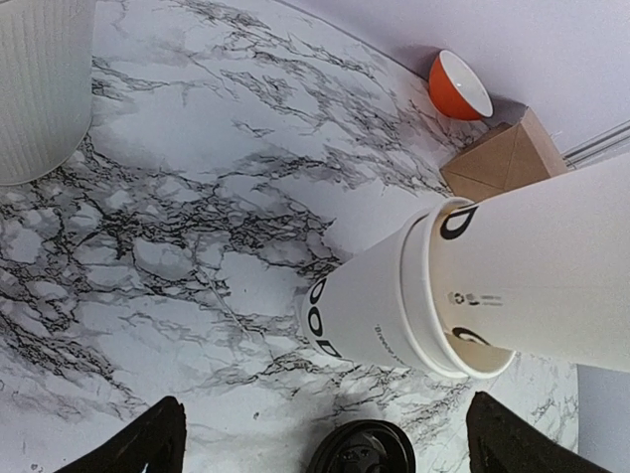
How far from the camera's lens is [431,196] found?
36.1 centimetres

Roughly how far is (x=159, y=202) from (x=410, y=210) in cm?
23.7

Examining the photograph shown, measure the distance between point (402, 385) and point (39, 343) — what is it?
26.8 centimetres

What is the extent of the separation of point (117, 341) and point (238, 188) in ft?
0.439

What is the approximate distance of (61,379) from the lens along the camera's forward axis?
0.456ft

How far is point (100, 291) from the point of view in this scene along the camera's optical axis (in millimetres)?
167

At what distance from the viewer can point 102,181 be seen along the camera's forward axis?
18.6cm

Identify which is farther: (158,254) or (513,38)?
(513,38)

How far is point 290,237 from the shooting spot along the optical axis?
0.247m

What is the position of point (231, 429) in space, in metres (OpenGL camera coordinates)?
(-0.053, -0.119, -0.180)

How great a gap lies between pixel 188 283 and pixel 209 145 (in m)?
0.104

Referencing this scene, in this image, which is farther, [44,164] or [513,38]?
[513,38]

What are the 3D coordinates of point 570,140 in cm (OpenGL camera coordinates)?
(58.1, 22.2, -59.0)

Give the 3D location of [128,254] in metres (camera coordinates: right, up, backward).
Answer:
(-0.114, -0.011, -0.183)

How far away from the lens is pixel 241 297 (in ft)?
0.702

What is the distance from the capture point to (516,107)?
1.739 ft

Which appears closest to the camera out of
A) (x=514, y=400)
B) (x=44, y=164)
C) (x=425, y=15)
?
(x=44, y=164)

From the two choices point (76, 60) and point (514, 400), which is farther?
point (514, 400)

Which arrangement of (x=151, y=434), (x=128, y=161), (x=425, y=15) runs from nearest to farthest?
(x=151, y=434) < (x=128, y=161) < (x=425, y=15)

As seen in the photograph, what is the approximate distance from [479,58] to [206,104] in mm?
436

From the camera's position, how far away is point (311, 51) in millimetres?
336

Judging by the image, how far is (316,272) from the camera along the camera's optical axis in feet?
0.819

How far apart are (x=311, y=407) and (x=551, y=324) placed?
0.174 m
